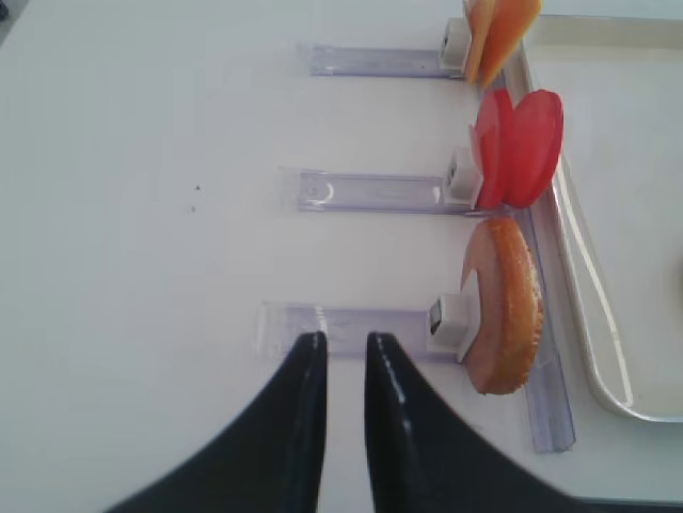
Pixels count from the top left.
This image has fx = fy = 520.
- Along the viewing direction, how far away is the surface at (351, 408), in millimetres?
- Approx. 310 millimetres.
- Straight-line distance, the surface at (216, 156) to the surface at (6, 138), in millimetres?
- Approx. 169 millimetres.
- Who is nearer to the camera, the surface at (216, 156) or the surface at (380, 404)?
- The surface at (380, 404).
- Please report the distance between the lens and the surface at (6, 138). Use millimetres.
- Approx. 421 millimetres.
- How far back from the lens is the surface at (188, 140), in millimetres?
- Approx. 423 millimetres.
